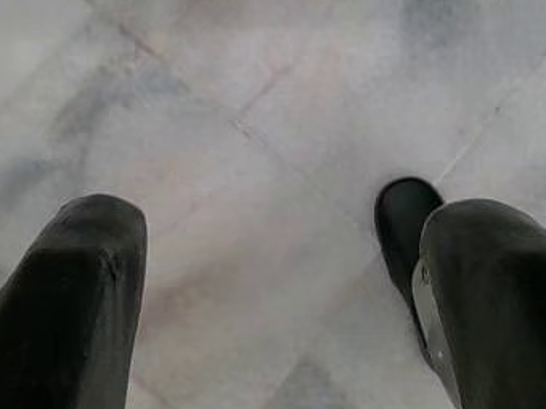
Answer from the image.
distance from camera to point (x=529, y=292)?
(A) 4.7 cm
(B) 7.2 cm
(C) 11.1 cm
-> (B) 7.2 cm
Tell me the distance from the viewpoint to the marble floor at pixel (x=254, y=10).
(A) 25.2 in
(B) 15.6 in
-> (A) 25.2 in
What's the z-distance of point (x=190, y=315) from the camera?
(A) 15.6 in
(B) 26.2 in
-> (B) 26.2 in
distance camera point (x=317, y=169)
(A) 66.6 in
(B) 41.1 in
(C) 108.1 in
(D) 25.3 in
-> (D) 25.3 in
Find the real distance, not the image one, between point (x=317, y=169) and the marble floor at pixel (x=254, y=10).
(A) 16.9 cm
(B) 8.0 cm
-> (A) 16.9 cm
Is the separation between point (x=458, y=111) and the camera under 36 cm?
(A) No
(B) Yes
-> (A) No
